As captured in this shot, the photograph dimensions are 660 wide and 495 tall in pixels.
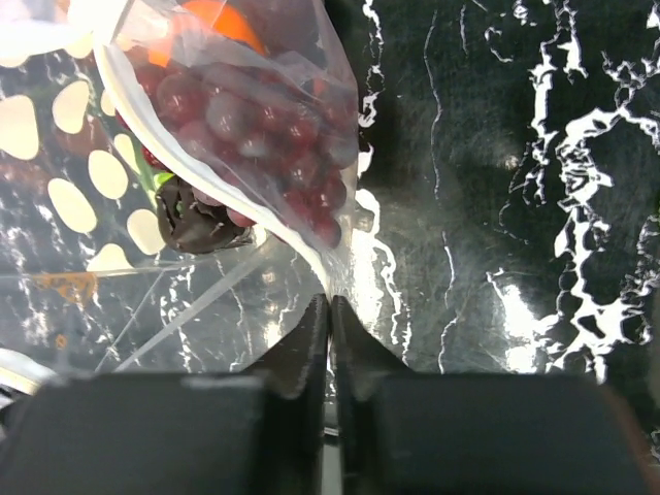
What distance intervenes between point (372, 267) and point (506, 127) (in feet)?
0.422

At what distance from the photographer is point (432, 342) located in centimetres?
29.3

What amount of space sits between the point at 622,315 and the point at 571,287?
3.1 centimetres

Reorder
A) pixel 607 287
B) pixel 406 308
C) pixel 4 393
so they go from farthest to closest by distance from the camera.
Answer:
pixel 4 393, pixel 406 308, pixel 607 287

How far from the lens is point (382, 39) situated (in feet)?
0.853

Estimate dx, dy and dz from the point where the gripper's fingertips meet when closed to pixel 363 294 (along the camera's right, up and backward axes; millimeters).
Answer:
(24, -13, -159)

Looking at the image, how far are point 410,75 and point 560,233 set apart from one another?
0.135 metres

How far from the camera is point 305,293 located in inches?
13.01

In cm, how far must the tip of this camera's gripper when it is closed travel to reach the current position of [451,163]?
15.5

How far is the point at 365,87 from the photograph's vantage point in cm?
27.2

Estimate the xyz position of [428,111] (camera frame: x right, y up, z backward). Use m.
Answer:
(0.061, 0.090, -0.258)

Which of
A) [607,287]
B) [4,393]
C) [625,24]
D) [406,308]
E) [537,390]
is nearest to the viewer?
[537,390]

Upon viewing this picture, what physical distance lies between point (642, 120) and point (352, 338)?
21.7cm

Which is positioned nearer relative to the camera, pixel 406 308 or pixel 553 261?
pixel 553 261

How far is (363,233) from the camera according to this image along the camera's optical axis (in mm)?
296

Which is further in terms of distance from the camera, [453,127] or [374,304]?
[374,304]

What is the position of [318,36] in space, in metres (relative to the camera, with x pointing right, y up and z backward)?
(-0.011, 0.145, -0.271)

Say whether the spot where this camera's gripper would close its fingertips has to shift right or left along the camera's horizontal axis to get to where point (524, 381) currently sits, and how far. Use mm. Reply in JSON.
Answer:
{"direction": "right", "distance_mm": 18}

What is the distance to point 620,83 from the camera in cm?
21.4

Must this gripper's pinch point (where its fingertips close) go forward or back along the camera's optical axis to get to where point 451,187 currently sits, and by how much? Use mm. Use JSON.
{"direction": "forward", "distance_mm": 114}

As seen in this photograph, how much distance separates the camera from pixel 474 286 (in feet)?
0.889

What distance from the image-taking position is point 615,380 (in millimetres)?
247

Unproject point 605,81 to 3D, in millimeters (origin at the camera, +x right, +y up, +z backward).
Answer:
(147, 92, -216)

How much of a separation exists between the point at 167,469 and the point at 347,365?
57 mm

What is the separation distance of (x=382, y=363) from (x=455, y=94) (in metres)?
0.215

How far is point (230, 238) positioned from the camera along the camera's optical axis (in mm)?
280
